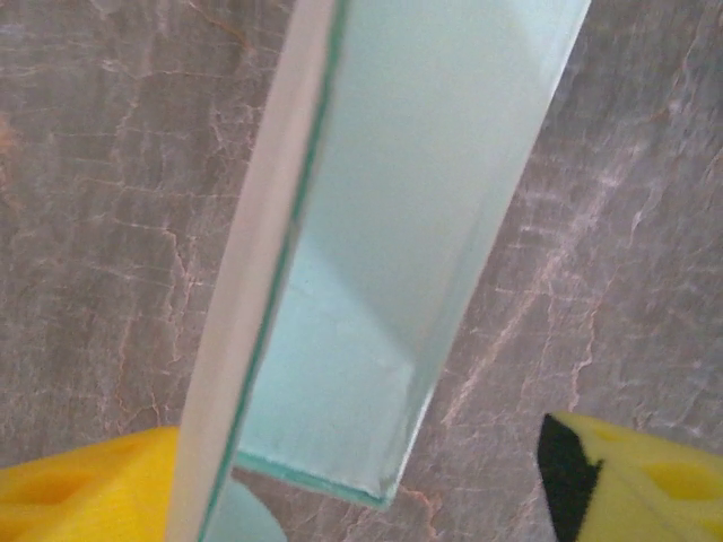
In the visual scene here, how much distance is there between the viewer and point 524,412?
0.193m

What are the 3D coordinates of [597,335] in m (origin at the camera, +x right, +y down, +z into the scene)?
(0.102, 0.027, 0.186)

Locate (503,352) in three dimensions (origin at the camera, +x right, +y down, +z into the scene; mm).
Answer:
(62, 34, 188)

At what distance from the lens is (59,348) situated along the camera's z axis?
0.186 metres

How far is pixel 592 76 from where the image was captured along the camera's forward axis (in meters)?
0.166

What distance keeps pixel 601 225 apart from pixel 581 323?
0.041m

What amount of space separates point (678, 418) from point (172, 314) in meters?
0.224

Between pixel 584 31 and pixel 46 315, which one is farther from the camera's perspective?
pixel 46 315

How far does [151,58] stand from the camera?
0.536ft

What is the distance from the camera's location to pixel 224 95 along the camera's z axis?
16.6 centimetres

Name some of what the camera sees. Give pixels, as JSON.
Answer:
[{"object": "paper box", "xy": [384, 260]}]

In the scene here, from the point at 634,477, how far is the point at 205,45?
179mm

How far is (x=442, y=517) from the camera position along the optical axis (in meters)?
0.204

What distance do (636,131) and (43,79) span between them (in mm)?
226

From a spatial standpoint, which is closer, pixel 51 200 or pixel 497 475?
pixel 51 200

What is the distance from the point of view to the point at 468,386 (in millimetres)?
191

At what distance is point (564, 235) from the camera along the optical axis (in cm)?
17.8
